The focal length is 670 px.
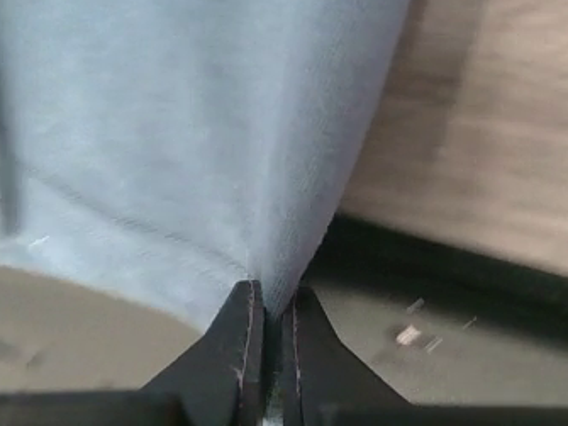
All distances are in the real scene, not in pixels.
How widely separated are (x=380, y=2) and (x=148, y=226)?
0.079 metres

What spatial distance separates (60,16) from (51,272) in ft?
0.244

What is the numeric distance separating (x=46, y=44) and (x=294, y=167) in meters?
0.067

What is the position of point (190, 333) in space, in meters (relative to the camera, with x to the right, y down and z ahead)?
(-0.025, 0.033, 0.181)

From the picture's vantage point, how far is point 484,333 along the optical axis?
150 millimetres

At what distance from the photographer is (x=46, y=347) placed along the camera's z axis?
0.677 feet

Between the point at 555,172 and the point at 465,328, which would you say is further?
the point at 465,328

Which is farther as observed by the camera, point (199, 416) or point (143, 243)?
point (143, 243)

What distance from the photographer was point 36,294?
0.649ft

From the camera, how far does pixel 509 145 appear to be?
0.430 feet

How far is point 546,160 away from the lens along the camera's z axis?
130mm

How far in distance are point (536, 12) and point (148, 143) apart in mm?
87

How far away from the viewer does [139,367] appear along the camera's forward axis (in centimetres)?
19.5

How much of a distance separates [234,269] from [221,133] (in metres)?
0.033

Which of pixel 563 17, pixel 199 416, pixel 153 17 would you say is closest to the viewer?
pixel 199 416

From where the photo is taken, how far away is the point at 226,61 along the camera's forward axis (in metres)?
0.139

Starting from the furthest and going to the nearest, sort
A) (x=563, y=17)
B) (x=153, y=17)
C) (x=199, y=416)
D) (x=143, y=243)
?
(x=143, y=243)
(x=153, y=17)
(x=563, y=17)
(x=199, y=416)

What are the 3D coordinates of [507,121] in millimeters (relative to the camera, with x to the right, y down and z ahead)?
(44, -18, 129)

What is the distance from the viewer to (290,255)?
5.52 inches

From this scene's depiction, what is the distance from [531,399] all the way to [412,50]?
0.085 meters

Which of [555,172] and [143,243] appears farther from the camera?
[143,243]

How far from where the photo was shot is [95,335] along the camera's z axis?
196 mm

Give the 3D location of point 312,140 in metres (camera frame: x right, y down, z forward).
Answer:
(0.006, -0.015, 0.134)
